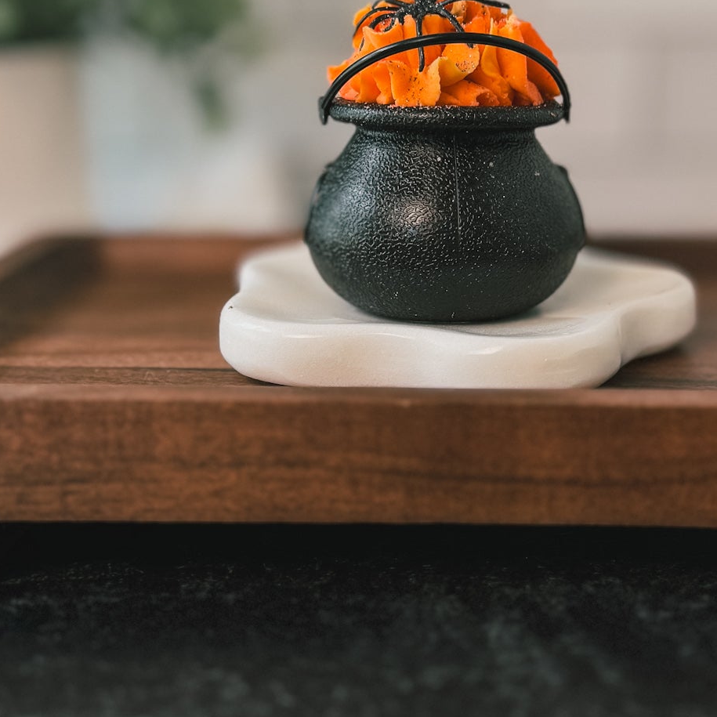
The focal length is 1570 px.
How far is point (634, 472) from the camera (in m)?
0.455
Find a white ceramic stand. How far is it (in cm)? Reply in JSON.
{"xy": [454, 353], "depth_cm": 48.5}
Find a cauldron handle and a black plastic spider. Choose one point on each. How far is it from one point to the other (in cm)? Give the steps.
Cauldron handle: pixel (434, 41), depth ~ 50.2 cm
Black plastic spider: pixel (423, 8), depth ~ 51.7 cm
Offset in the image plane ~ 1.3 cm
Depth offset = 51.7 - 50.2 = 1.5 cm
Straight-line distance = sqrt(offset in the image plane**2 + depth offset**2) = sqrt(1.3**2 + 1.5**2) = 2.0 cm
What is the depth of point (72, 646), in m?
0.444
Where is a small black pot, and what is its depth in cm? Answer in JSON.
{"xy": [443, 214], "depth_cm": 50.2}
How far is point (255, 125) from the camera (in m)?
0.988
